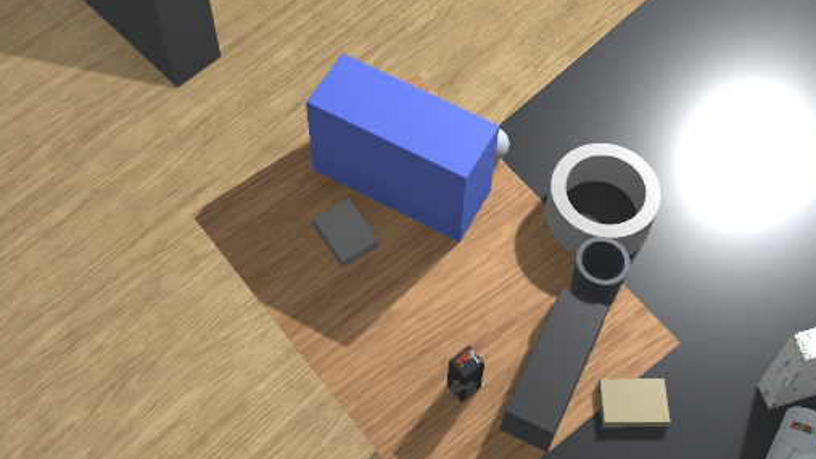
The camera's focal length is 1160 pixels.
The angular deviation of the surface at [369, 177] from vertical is 0°.
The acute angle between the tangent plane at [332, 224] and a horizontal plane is 1°.
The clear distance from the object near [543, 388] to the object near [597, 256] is 9 mm.
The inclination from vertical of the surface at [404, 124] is 90°.
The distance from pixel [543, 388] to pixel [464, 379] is 68 mm.
